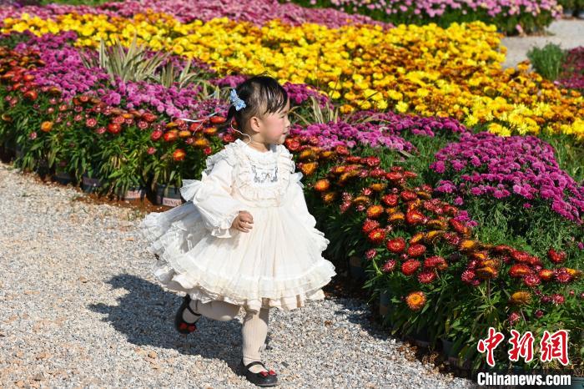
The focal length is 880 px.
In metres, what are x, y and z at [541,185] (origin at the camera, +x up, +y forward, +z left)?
(0.05, 4.76, -1.35)

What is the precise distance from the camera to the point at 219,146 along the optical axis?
5902 millimetres

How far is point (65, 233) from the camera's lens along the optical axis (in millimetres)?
5609

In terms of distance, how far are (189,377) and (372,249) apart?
122 cm

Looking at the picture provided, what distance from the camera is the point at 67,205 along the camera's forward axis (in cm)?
609

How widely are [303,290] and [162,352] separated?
2.62ft

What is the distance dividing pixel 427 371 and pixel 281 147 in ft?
4.12

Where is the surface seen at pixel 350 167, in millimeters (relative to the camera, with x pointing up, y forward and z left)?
(155, 5031, -337)

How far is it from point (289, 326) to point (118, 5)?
278 inches

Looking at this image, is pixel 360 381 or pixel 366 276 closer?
pixel 360 381

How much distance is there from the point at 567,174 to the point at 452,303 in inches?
58.3

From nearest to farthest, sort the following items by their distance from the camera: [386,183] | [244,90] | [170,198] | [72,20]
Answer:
[244,90]
[386,183]
[170,198]
[72,20]

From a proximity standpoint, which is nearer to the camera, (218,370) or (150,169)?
(218,370)

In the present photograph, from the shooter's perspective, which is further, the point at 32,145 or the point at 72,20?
the point at 72,20

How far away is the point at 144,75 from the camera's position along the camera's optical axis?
22.9ft

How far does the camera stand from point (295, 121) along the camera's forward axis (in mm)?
6281

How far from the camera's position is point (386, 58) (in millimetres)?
8266

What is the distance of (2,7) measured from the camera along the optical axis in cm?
1061

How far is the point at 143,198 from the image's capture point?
6.21 metres

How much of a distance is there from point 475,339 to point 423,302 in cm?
30

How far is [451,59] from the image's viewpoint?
9125 mm

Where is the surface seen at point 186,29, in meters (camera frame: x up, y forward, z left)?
(1.75, 9.33, 1.12)

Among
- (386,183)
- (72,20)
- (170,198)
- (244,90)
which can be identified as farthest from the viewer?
(72,20)
